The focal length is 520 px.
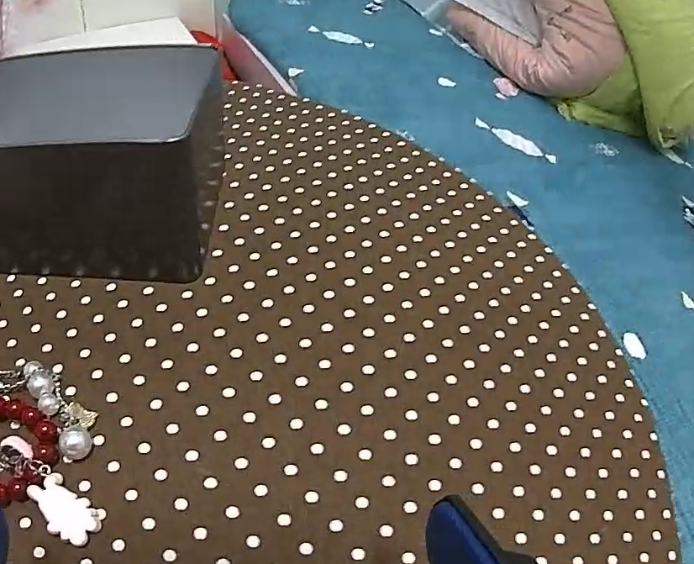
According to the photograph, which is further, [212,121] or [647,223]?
[647,223]

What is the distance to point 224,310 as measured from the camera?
7.86 inches

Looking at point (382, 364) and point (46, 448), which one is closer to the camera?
point (46, 448)

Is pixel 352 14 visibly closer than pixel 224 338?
No

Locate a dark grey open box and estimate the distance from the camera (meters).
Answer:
(67, 168), 0.161 meters

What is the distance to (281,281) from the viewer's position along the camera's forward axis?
0.215m

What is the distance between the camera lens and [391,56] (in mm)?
1141

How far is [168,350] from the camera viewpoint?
18.2cm

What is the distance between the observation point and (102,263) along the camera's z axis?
0.641 ft

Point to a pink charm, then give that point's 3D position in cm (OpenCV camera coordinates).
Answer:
(67, 509), at (-8.3, 6.9, 12.9)

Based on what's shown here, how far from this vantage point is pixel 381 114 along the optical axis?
920 mm

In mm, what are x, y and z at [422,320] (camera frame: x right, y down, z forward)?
(31, 15, 214)

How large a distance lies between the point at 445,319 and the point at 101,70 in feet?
0.600

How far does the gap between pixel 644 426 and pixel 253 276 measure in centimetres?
18.4

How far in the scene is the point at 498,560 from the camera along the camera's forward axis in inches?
3.32

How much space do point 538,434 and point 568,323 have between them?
6.6 cm

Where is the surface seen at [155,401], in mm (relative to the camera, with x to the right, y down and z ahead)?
(-66, 41, 168)

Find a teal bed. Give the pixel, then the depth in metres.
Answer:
[638, 245], 0.803 metres

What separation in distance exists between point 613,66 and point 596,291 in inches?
24.86

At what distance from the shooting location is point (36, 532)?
125mm
